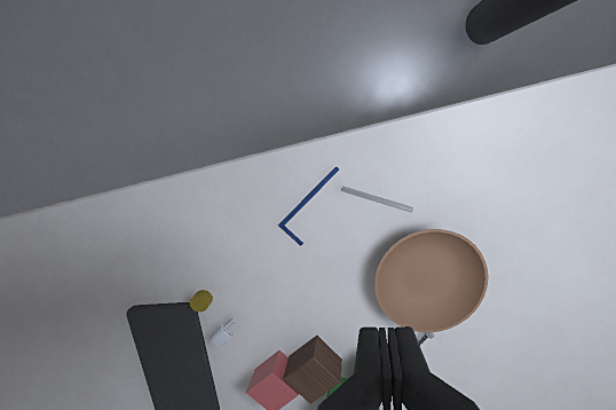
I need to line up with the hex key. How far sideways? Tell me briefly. 6.4 centimetres left or so.
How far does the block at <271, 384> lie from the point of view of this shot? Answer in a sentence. The depth is 40.6 centimetres.
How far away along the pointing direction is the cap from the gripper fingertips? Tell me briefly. Around 23.8 centimetres to go.
